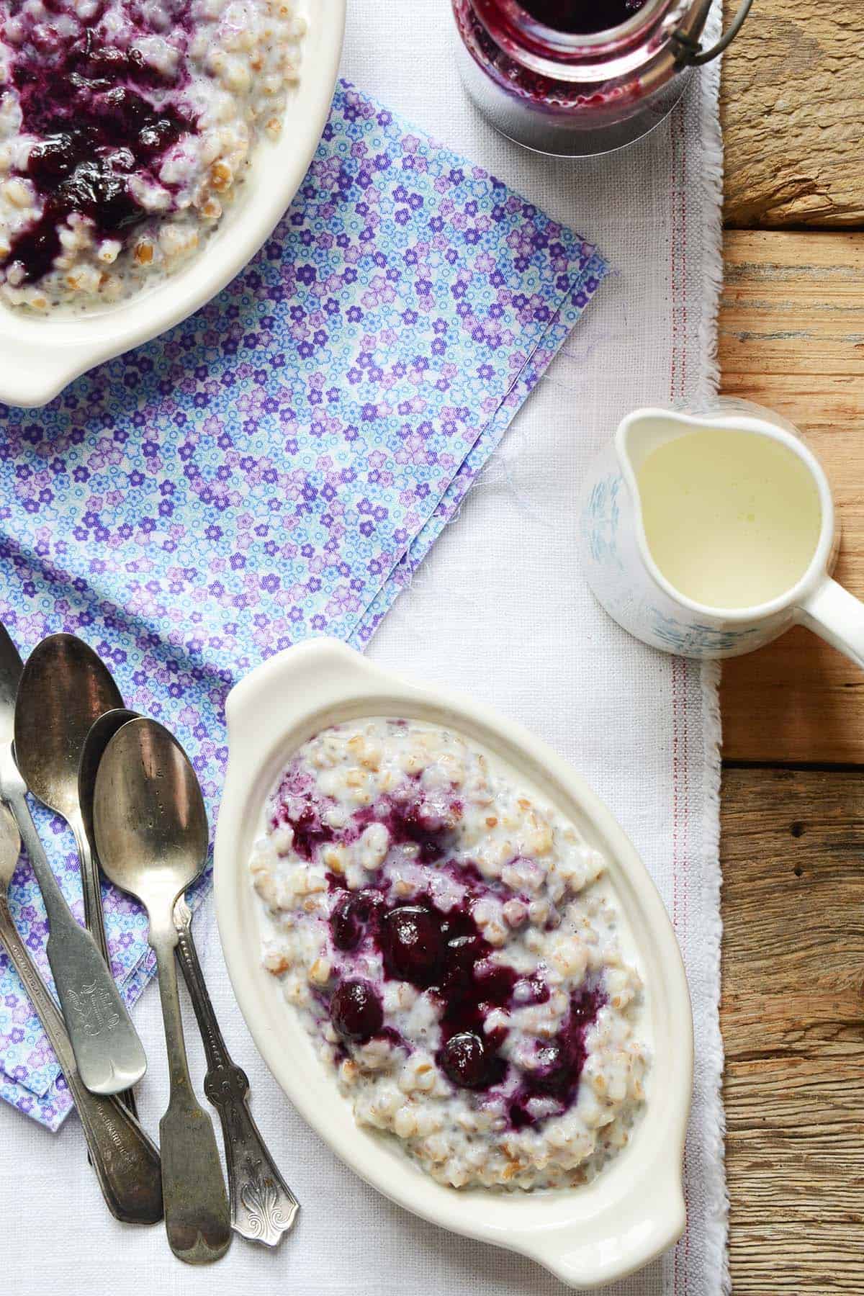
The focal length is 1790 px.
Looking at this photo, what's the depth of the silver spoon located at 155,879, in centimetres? 49.7 centimetres
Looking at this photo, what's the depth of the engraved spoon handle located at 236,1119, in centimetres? 49.7 centimetres
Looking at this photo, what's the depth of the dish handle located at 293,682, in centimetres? 46.6 centimetres
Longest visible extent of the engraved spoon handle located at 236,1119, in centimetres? 9.9 centimetres
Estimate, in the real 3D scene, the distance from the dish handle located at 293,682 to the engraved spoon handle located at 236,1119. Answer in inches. 5.0 inches
